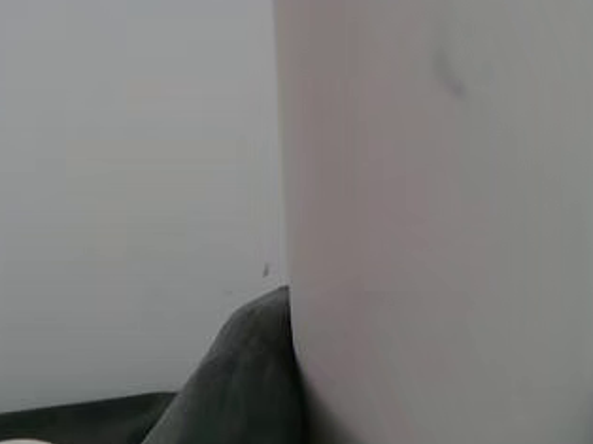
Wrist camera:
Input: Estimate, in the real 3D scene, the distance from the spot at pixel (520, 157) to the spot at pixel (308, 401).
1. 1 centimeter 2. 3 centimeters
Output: 2.
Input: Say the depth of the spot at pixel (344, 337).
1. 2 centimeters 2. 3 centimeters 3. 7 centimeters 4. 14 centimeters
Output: 3.
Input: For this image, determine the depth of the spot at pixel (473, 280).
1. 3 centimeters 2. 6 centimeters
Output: 2.
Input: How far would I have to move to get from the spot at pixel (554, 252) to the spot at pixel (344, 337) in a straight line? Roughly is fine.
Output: 2 centimeters
